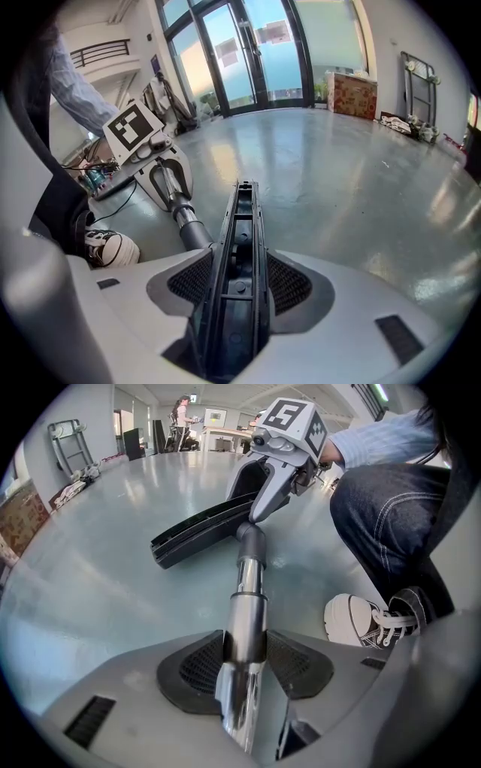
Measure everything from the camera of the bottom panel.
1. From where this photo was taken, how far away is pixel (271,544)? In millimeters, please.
211
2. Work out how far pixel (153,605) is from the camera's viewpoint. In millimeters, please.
112
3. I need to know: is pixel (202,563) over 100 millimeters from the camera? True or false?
True
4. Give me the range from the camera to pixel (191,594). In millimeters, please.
130
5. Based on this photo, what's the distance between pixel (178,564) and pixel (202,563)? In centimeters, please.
3.4
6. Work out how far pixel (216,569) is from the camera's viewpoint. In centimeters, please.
15.5
